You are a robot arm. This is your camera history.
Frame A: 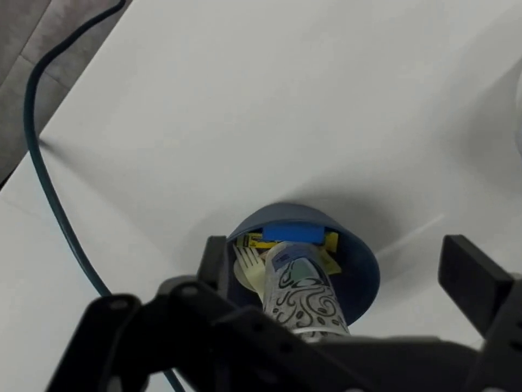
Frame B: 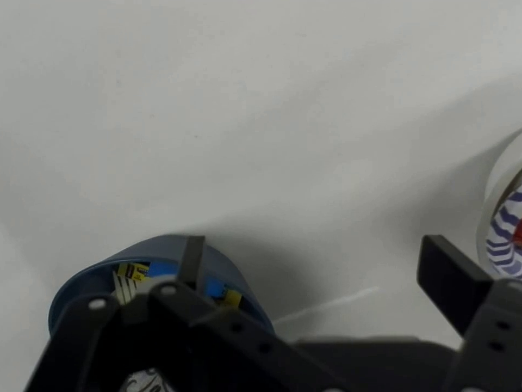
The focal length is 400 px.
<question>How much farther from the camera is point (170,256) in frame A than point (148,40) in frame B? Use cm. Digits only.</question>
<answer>20.6</answer>
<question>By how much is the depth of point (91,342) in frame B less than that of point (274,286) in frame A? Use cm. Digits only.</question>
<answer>28.5</answer>
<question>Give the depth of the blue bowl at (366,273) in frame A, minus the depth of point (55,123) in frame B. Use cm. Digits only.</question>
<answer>12.7</answer>
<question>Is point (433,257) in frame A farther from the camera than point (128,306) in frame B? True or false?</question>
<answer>True.</answer>
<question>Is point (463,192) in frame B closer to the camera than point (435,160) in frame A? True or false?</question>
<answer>True.</answer>
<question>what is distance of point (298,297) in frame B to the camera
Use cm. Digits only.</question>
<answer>35.8</answer>
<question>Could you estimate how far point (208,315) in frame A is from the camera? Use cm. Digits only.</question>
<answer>10.2</answer>
